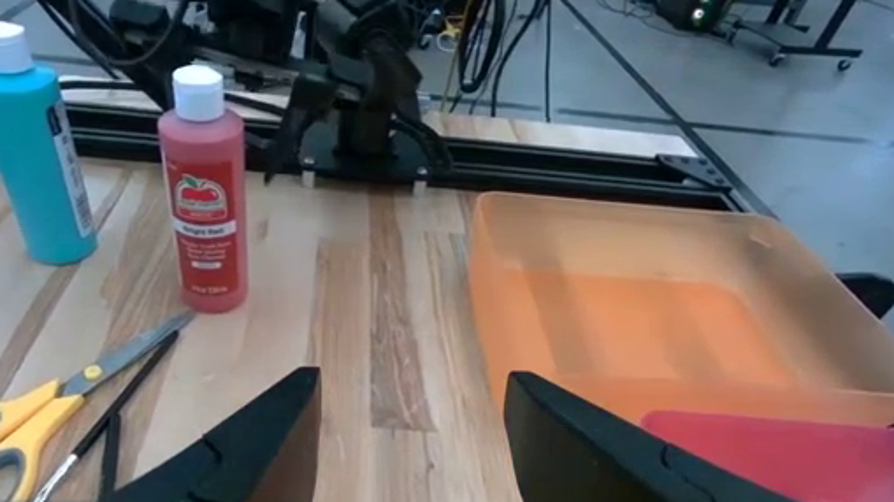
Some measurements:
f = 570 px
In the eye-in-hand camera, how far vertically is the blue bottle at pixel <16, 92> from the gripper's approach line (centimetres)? 5.2 up
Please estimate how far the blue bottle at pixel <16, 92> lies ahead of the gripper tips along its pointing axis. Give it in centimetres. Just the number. 26.6
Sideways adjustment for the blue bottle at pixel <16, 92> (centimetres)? 22.0 to the left
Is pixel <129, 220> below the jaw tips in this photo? no
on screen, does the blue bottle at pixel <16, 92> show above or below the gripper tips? above
